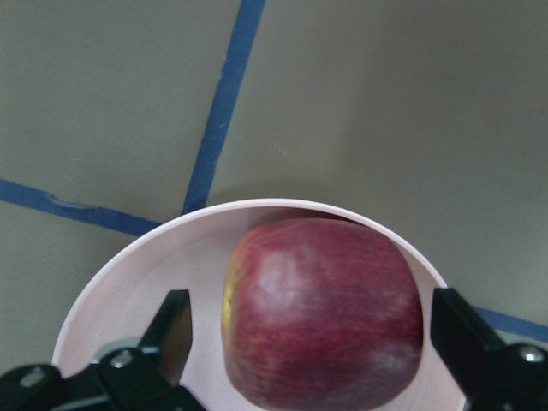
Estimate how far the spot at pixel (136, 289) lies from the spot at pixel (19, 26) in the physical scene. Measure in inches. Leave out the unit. 4.8
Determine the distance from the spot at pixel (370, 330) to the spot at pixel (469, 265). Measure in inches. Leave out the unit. 4.2
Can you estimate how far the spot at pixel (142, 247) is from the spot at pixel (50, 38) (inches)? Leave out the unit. 3.8
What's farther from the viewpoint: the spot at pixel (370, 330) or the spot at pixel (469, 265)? spot at pixel (469, 265)
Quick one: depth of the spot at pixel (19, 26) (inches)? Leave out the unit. 6.5
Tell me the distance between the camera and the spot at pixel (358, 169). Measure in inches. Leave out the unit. 7.6
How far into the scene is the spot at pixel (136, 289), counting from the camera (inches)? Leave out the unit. 7.3
